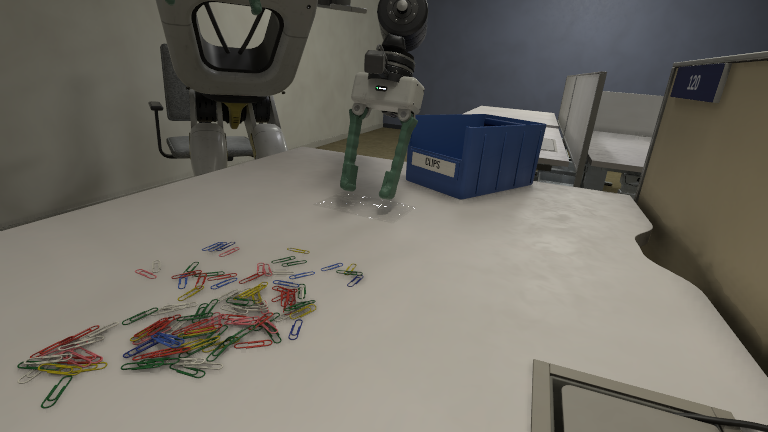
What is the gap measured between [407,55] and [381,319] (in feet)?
1.319

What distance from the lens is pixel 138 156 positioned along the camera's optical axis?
2.688 metres

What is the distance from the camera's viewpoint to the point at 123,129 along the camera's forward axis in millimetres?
2555

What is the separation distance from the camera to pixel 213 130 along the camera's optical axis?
1.296 meters

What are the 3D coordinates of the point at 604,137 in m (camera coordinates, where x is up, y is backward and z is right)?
(0.495, -2.641, 1.391)

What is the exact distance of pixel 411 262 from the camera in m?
0.475

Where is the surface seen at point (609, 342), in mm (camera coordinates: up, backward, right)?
(-108, -356, 192)

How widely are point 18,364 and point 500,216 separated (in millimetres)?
575

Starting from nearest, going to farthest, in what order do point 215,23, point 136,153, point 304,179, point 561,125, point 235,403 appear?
point 235,403 → point 304,179 → point 215,23 → point 136,153 → point 561,125

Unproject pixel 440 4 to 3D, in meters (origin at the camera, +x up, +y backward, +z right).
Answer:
(3.080, -6.098, 0.823)

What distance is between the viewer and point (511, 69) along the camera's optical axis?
19.789ft

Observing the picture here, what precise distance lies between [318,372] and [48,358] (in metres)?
0.186

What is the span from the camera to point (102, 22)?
231.9 cm

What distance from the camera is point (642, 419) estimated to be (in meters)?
0.274

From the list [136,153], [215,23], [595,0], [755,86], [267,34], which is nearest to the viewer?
[755,86]

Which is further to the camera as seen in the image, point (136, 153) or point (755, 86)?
point (136, 153)

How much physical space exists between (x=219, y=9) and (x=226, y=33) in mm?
171

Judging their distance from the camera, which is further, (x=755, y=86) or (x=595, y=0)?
(x=595, y=0)

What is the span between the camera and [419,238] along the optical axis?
1.784ft

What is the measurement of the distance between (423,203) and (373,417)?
1.496ft

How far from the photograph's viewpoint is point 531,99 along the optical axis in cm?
605.8

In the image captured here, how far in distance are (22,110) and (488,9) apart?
558.5cm

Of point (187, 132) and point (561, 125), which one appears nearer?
point (187, 132)
